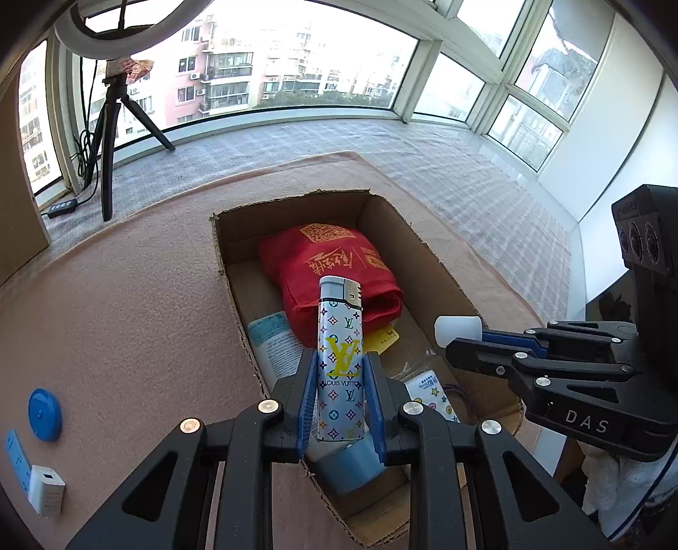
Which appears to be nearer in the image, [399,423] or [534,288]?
[399,423]

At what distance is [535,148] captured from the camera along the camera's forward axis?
0.965 metres

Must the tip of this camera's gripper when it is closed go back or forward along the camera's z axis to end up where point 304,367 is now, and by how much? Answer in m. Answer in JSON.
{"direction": "back", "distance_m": 0.027}

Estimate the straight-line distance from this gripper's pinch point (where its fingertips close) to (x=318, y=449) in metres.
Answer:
0.067

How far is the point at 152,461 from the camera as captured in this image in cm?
4.5

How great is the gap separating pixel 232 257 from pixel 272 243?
0.042 m

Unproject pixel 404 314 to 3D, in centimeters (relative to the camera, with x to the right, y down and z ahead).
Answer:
(6.4, 2.7, 25.5)

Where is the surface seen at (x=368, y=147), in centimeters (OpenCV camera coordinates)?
(6.1, -30.1, 49.9)

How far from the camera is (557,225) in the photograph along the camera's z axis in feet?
2.153

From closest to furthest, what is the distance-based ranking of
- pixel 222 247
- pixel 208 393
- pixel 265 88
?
pixel 208 393 < pixel 222 247 < pixel 265 88

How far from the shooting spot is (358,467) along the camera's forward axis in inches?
5.27

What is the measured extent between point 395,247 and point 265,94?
0.480 metres

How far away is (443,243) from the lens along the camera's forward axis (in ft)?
1.150

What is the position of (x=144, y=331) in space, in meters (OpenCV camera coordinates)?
(-0.172, 0.037, 0.180)

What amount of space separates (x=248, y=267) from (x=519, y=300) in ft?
1.223

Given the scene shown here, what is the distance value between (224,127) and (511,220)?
2.146 ft

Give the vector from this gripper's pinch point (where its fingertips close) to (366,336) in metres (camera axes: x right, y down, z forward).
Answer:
(0.021, 0.004, 0.074)

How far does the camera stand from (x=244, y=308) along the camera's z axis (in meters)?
0.213

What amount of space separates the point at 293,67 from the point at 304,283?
1.822 ft

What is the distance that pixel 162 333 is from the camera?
0.606 feet

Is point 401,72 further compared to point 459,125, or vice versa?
point 459,125

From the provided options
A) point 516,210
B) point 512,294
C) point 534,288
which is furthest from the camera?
point 516,210

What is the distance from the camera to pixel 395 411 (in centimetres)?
8.0

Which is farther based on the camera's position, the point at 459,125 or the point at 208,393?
the point at 459,125

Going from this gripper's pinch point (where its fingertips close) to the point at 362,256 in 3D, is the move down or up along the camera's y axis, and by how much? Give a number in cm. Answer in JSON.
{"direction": "up", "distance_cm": 6.1}

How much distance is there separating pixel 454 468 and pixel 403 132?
79.9 centimetres

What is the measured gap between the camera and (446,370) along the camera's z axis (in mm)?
224
